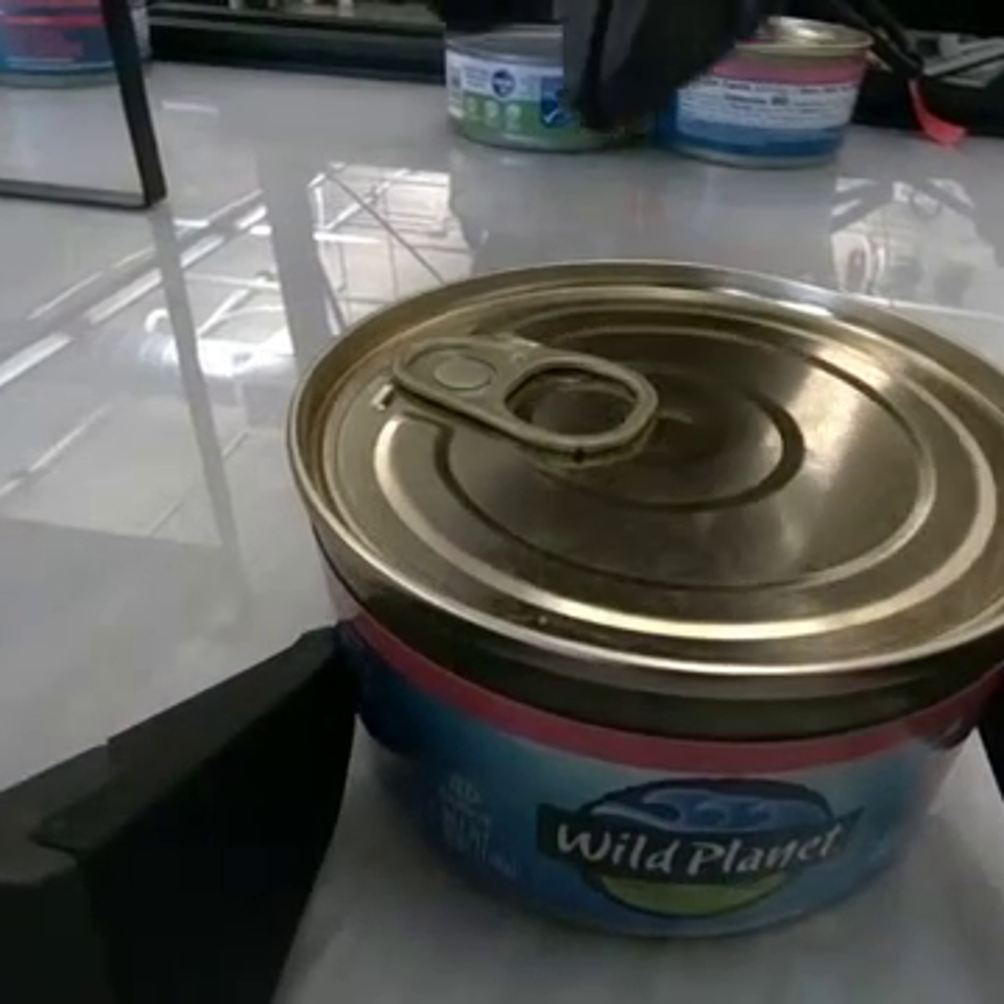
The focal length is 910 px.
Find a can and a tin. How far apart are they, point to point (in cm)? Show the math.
Can: at (701, 506), depth: about 9.4 cm
Tin: at (762, 112), depth: about 34.4 cm
Difference in the image plane: about 16.2 cm
Depth difference = 34.4 - 9.4 = 25.0 cm
Straight-line distance = sqrt(difference in the image plane^2 + depth difference^2) = sqrt(16.2^2 + 25.0^2) = 29.8 cm
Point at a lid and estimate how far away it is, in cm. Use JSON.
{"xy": [665, 461], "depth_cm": 10.0}
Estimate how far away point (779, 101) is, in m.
0.34
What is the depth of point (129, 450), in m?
0.17
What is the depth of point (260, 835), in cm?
8.1
